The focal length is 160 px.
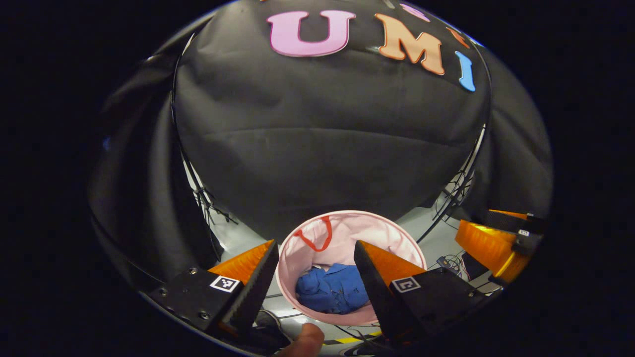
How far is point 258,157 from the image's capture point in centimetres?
50.2

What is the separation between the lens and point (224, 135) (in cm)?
42.8

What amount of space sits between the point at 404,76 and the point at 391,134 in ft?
0.84

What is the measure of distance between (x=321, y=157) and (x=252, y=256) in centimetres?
46.2

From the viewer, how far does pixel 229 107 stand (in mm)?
383

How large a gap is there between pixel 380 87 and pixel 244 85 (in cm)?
42.2

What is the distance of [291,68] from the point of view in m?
0.34

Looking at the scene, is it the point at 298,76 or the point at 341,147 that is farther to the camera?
the point at 341,147

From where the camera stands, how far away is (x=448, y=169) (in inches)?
24.39

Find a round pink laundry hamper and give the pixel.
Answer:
(347, 228)

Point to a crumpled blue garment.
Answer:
(331, 293)

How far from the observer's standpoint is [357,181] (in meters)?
0.61

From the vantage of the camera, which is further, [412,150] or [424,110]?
[412,150]

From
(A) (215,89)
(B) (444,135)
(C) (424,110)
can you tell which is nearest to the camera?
(A) (215,89)

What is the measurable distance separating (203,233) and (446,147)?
50.03 inches

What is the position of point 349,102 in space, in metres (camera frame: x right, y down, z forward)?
(0.098, -0.275, 0.425)

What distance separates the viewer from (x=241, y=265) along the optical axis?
92 millimetres

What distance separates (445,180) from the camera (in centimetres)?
67.5

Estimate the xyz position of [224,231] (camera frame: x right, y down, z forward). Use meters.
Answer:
(-0.705, 0.440, 1.012)
